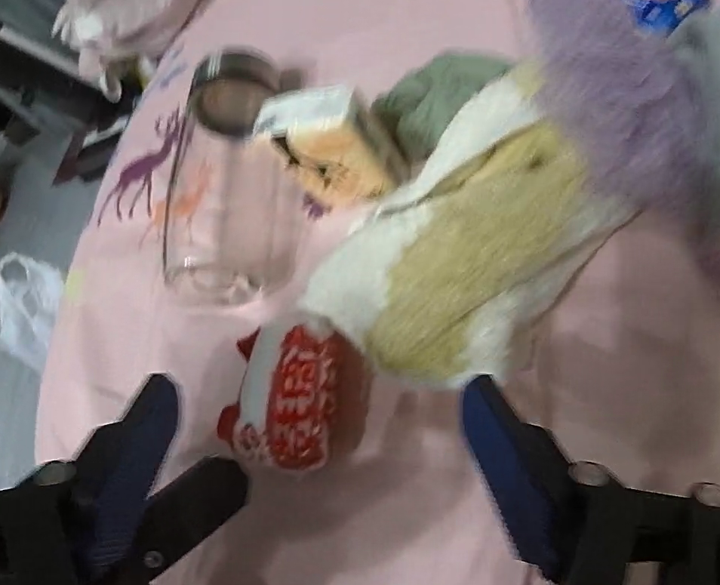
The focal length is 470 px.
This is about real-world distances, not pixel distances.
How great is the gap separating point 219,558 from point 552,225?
22.2 cm

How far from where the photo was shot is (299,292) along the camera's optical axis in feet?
0.839

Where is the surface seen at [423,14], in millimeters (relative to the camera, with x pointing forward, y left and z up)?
(296, -50, 201)

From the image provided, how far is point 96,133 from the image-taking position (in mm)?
1250

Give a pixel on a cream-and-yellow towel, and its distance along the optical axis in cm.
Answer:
(475, 261), 16.3 cm

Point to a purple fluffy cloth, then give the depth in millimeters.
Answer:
(610,74), 125 millimeters

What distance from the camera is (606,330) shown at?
6.93 inches

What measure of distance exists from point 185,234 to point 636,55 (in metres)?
0.296

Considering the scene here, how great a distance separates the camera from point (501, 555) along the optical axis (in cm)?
16.0

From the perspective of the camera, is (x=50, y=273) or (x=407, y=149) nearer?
(x=407, y=149)

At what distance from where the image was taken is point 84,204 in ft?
4.177

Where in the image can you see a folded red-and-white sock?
(301, 396)

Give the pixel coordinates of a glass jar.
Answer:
(226, 192)

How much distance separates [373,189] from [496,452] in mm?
173

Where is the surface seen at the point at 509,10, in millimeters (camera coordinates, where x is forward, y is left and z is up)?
(262, -106, 187)

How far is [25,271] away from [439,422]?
0.821 meters

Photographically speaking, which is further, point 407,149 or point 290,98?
point 407,149

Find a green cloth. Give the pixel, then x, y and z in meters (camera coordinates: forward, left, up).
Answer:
[427,95], at (0.229, -0.037, 0.103)

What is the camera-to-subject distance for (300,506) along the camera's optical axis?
205mm

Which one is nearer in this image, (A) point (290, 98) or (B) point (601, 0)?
(B) point (601, 0)

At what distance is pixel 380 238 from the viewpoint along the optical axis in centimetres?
19.4

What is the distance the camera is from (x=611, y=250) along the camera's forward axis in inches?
7.32
